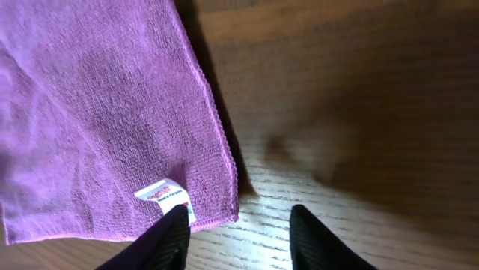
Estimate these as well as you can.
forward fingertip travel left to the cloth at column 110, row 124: 2 inches
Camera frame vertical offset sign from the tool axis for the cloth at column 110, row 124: up
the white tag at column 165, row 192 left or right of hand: left
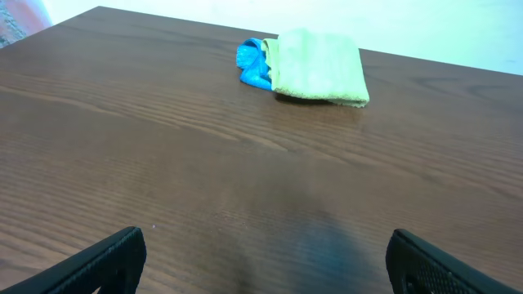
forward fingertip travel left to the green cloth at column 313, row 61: 13 inches
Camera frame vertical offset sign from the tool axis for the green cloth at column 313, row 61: up
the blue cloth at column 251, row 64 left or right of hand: left
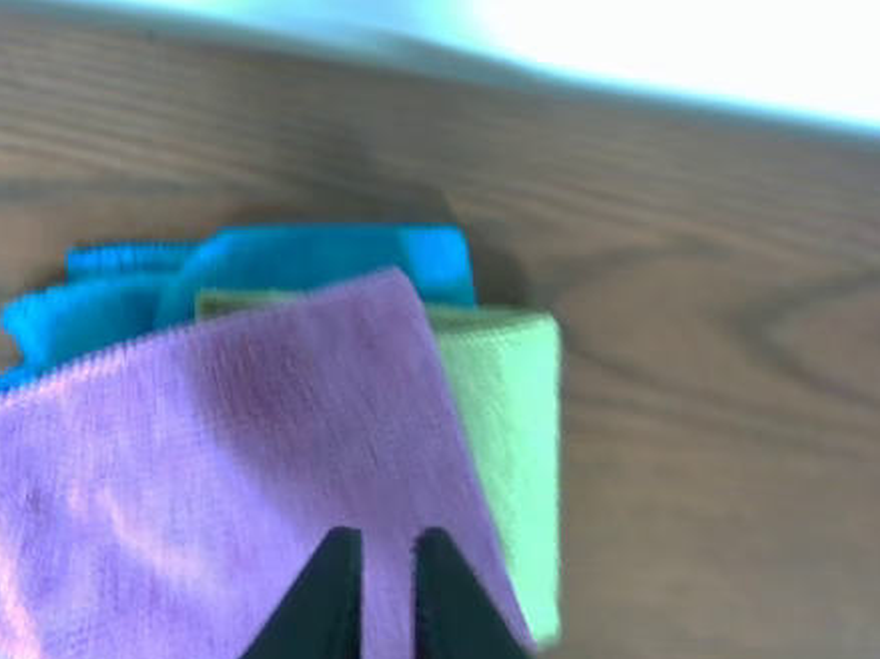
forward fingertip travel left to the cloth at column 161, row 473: 3 inches
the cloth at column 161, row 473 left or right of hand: left
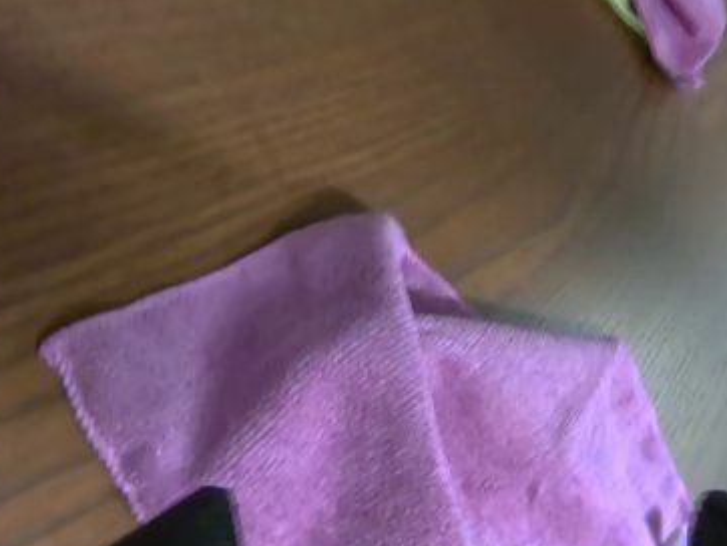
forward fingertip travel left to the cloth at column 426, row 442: 3 inches
